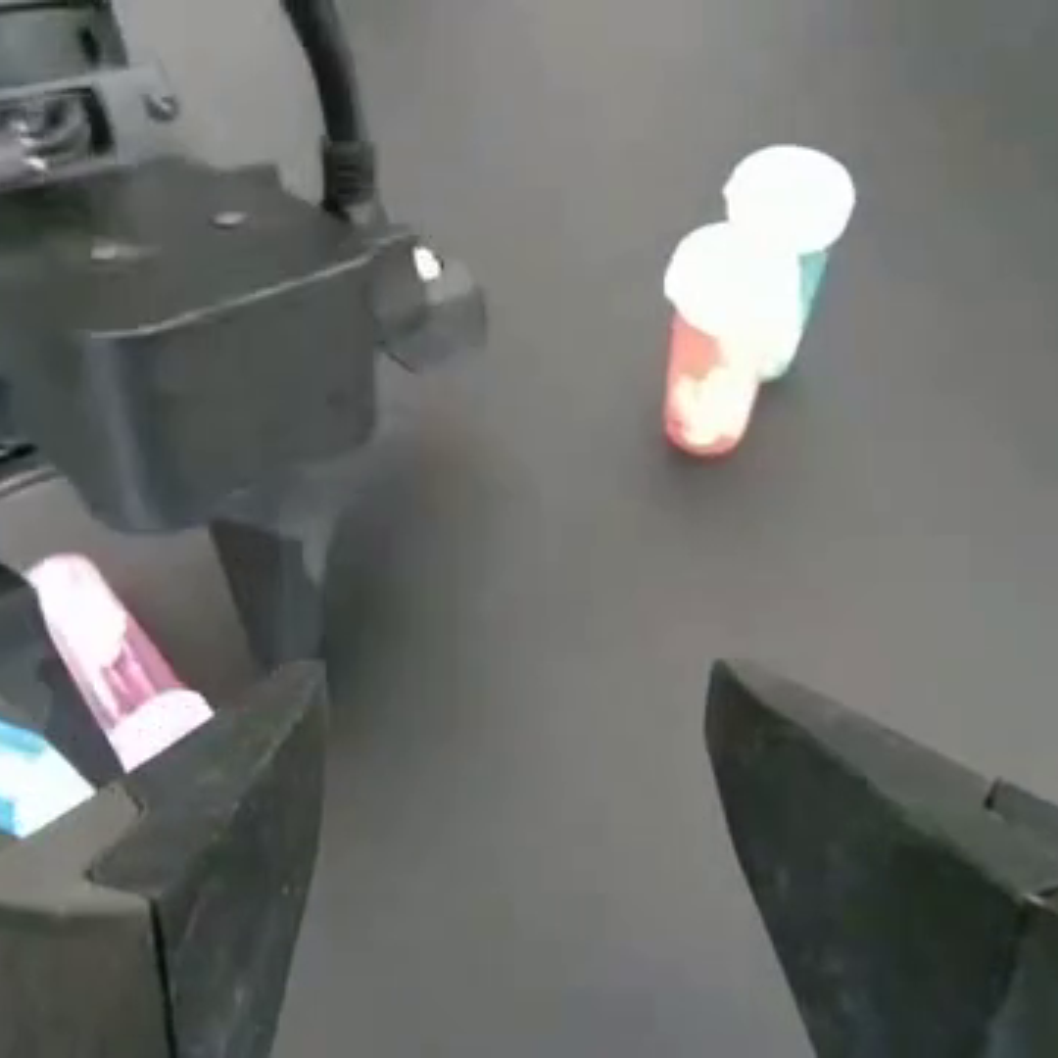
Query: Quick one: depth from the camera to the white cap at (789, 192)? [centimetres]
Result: roughly 21.5 cm
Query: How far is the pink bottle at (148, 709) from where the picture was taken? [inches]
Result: roughly 8.8 in
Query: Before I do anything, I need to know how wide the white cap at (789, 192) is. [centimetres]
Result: roughly 2.7 cm
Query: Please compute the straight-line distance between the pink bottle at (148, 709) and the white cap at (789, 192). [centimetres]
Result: roughly 19.1 cm
